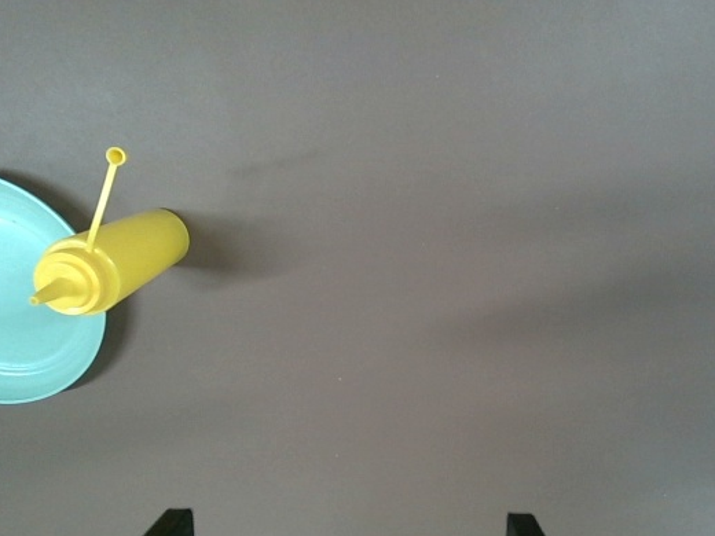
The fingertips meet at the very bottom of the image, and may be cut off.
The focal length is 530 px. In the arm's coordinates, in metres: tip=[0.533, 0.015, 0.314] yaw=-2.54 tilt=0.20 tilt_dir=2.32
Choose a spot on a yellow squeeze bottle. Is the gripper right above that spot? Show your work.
Yellow squeeze bottle: pixel (91, 270)
Going straight down, the gripper lands at: (362, 286)
Gap right in the image ≈ -0.153 m
Gap up in the image ≈ 0.048 m
Image right, in the arm's axes = (cos(yaw), sin(yaw)) = (cos(-2.54), sin(-2.54)) = (-0.824, -0.566)
Image up, in the arm's axes = (-sin(yaw), cos(yaw)) = (0.566, -0.824)
Move = gap right × image right + gap up × image up = -0.153 × (-0.824, -0.566) + 0.048 × (0.566, -0.824) = (0.153, 0.047) m
Goal = tip + move = (0.533, 0.015) + (0.153, 0.047) = (0.686, 0.062) m
Distance to move = √(0.153² + 0.047²) = 0.160 m
Lined up (within 0.02 m)? 0.160 ≥ 0.02, so no
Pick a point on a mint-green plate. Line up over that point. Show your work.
Mint-green plate: pixel (15, 352)
Going straight down, the gripper lands at: (362, 286)
Gap right in the image ≈ -0.309 m
Gap up in the image ≈ -0.054 m
Image right, in the arm's axes = (cos(yaw), sin(yaw)) = (cos(-2.54), sin(-2.54)) = (-0.824, -0.566)
Image up, in the arm's axes = (-sin(yaw), cos(yaw)) = (0.566, -0.824)
Move = gap right × image right + gap up × image up = -0.309 × (-0.824, -0.566) + (-0.054) × (0.566, -0.824) = (0.224, 0.219) m
Goal = tip + move = (0.533, 0.015) + (0.224, 0.219) = (0.757, 0.234) m
Distance to move = √(0.224² + 0.219²) = 0.313 m
Lined up before the move (within 0.02 m)? 0.313 ≥ 0.02, so no
